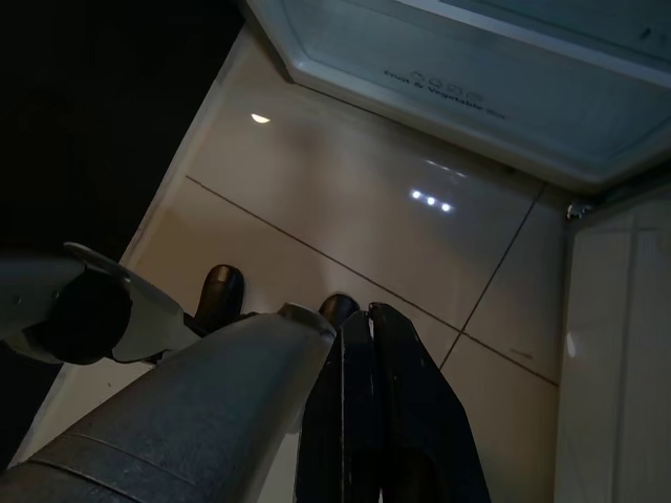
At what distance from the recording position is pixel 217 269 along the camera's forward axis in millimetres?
697

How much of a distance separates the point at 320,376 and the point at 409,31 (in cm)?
45.9

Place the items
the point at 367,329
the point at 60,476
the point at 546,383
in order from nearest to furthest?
the point at 367,329 → the point at 60,476 → the point at 546,383

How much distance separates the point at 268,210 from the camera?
71.3cm

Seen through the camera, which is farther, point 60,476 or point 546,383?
point 546,383

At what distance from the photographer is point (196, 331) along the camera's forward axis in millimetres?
493

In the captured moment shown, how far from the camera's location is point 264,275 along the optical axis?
0.701 meters

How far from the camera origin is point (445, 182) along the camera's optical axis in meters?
0.668

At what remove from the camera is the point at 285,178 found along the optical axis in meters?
0.714

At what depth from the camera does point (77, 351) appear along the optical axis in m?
0.359

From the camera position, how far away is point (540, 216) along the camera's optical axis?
2.099ft

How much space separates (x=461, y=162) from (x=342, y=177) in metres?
0.191

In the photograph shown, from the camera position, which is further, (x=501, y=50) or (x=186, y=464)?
(x=501, y=50)

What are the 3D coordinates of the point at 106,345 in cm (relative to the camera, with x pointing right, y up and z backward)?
(-20.4, -8.8, -37.5)

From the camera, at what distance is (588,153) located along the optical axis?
21.22 inches

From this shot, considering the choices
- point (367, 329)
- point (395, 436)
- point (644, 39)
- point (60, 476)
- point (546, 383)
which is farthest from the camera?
point (546, 383)

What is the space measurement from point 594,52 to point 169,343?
1.622 ft

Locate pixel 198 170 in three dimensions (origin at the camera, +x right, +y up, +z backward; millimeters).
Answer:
(-239, 133, -740)

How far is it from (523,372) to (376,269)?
0.262 metres

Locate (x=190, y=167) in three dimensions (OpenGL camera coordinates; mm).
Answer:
(-255, 139, -742)

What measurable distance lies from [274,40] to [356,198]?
0.263 metres

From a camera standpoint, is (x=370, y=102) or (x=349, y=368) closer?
(x=349, y=368)

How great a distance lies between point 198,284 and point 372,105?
1.340ft
